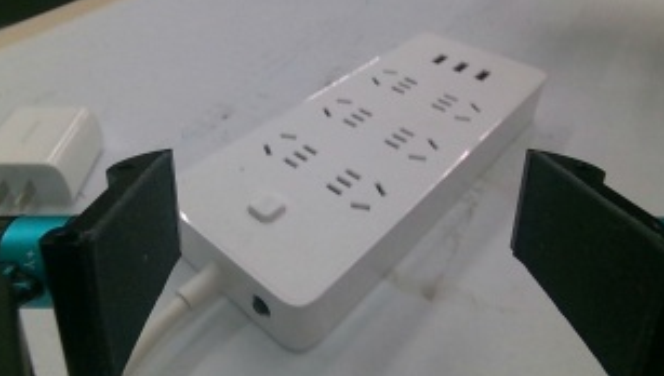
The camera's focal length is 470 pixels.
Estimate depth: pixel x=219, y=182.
approximately 0.198m

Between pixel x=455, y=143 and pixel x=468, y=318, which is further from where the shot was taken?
pixel x=455, y=143

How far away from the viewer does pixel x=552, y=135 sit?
approximately 0.286m

